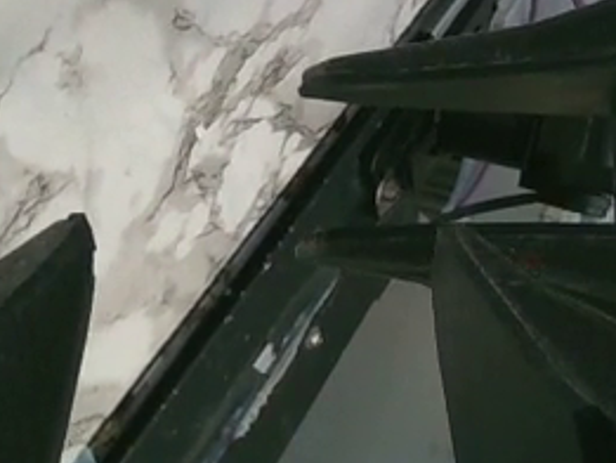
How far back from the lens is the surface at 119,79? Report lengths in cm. 33 cm
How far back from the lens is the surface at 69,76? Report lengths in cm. 31 cm
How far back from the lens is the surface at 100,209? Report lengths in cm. 34 cm
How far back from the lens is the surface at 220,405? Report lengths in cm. 47 cm
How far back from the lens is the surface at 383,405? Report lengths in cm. 67 cm
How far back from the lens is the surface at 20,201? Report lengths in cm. 31 cm
